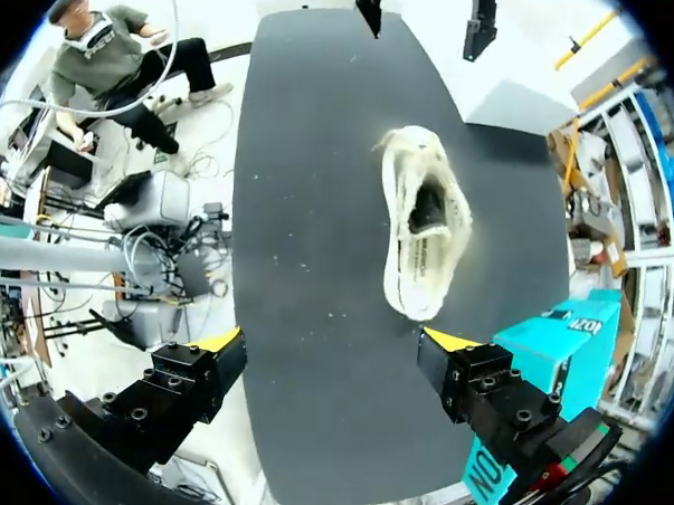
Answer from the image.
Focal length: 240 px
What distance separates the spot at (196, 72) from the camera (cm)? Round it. 81
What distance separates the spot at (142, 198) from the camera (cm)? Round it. 73
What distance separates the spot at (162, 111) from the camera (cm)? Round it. 103
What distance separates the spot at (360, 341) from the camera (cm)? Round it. 31
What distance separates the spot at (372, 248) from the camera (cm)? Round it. 32
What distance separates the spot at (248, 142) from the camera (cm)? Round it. 32
